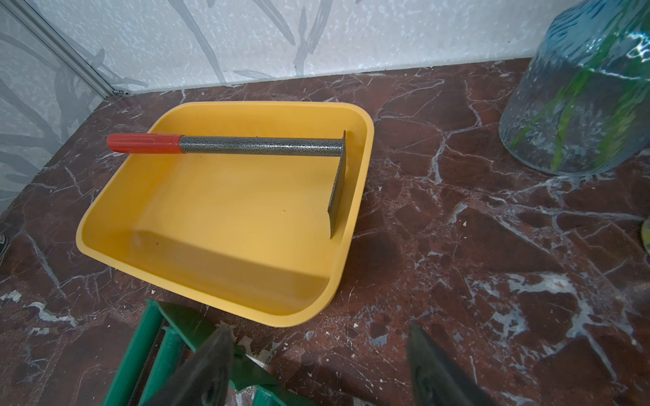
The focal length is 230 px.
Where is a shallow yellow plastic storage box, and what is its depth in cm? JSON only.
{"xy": [213, 226], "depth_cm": 33.3}
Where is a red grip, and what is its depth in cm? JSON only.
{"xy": [123, 142], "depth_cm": 32.1}
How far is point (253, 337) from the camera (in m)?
0.253
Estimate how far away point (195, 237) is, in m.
0.331
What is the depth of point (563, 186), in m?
0.254
